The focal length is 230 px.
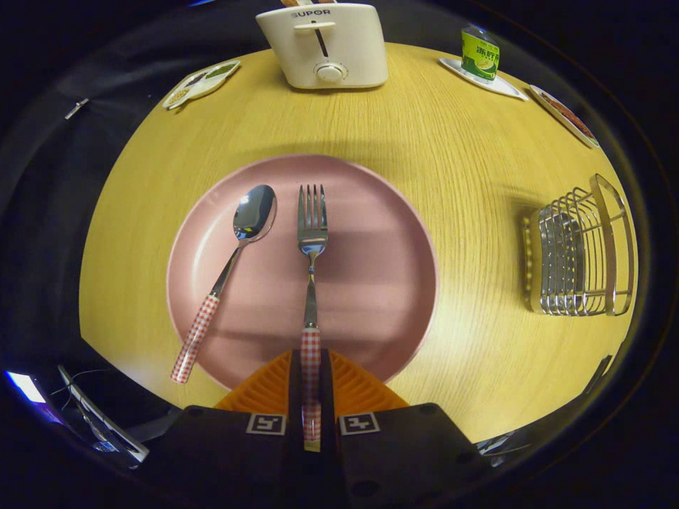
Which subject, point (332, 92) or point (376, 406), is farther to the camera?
point (332, 92)

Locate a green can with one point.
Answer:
(480,54)

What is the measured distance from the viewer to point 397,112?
8.16 inches

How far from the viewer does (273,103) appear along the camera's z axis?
0.234m

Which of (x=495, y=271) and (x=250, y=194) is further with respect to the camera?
(x=250, y=194)

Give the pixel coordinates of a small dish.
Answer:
[203,83]

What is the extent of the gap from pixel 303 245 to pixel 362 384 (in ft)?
0.379

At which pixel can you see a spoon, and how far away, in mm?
(230,261), 178 mm

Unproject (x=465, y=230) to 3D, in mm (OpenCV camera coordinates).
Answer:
(101, -23, 167)

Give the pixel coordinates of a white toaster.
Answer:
(326, 44)

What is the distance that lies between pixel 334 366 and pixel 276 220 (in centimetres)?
13.8

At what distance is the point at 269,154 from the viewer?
21.1 centimetres

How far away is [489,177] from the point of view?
0.570 ft

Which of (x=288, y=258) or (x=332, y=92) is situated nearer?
(x=288, y=258)

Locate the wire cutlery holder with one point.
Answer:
(580, 254)

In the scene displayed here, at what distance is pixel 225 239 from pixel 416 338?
0.179m

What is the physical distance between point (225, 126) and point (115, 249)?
0.256 m

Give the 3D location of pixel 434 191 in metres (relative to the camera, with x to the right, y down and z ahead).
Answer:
(0.082, -0.061, 0.180)

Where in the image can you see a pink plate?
(378, 283)

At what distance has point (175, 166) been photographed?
230 millimetres

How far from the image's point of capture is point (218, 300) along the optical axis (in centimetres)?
16.3

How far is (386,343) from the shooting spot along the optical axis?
0.487ft

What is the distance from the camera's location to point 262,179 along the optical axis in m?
0.188
